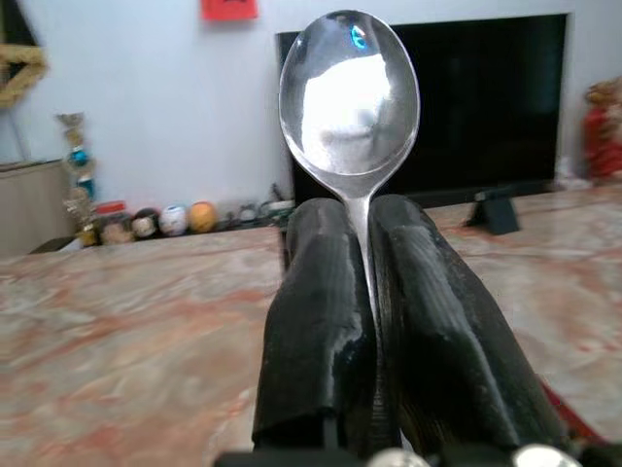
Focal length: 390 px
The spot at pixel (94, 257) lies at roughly 0.860 m from the camera.
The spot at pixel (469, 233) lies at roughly 0.767 m from the camera.
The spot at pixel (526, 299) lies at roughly 0.495 m from the camera.
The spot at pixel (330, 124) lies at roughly 0.111 m from the camera.
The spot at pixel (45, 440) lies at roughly 0.336 m from the camera.
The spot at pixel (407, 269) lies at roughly 0.067 m from the camera.
